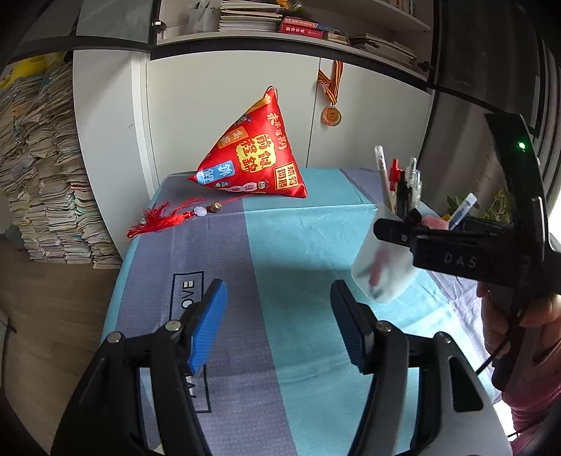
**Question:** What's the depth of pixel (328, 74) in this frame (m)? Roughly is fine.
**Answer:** I'd estimate 0.53 metres.

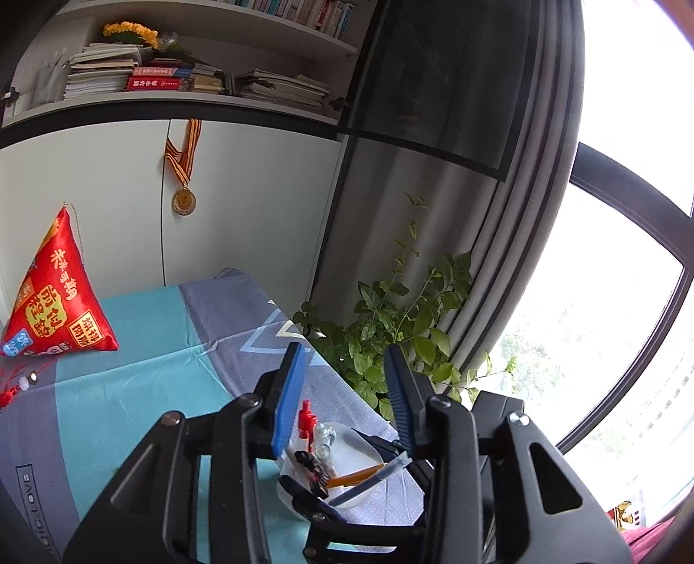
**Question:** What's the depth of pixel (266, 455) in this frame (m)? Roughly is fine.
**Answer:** I'd estimate 0.06 metres.

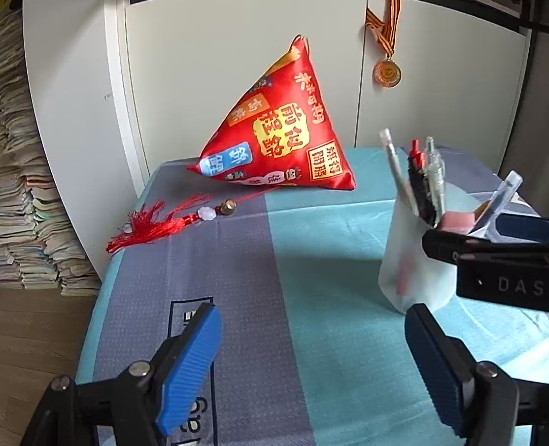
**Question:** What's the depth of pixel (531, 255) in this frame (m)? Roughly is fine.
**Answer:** I'd estimate 0.09 metres.

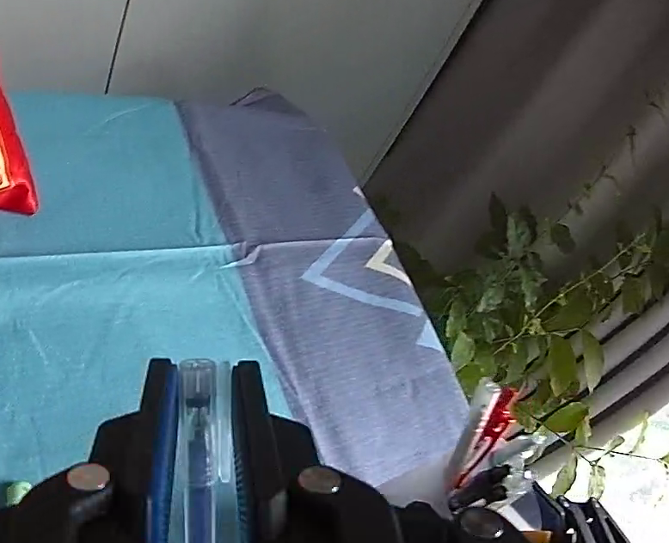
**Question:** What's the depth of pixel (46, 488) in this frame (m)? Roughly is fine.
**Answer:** I'd estimate 0.07 metres.

